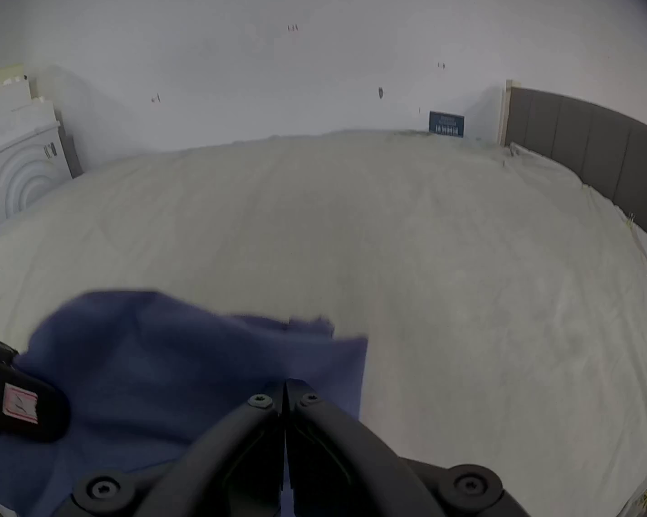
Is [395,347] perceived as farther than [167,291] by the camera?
No

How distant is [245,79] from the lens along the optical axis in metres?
0.87

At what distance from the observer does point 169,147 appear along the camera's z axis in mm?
1002

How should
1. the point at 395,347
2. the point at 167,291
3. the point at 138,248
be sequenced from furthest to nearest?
the point at 138,248, the point at 167,291, the point at 395,347

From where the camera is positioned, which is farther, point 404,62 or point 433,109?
point 433,109

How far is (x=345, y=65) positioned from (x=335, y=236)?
0.95 m

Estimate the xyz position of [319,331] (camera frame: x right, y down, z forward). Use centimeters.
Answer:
(-0.2, 5.2, 17.9)

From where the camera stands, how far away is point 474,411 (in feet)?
0.44

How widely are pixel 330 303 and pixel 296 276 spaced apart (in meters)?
0.05

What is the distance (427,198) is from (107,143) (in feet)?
4.83

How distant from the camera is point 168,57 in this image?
0.76 metres

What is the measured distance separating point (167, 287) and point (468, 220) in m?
0.39

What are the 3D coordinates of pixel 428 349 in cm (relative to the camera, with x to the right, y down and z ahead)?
(8.0, 6.7, 17.8)

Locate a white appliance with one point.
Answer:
(18, 175)

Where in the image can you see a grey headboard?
[607,157]

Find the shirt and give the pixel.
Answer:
(159, 359)

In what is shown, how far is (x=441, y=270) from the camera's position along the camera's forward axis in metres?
0.25

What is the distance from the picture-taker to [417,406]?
0.468ft

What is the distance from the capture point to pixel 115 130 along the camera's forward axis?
2.972ft

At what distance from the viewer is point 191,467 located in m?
0.04
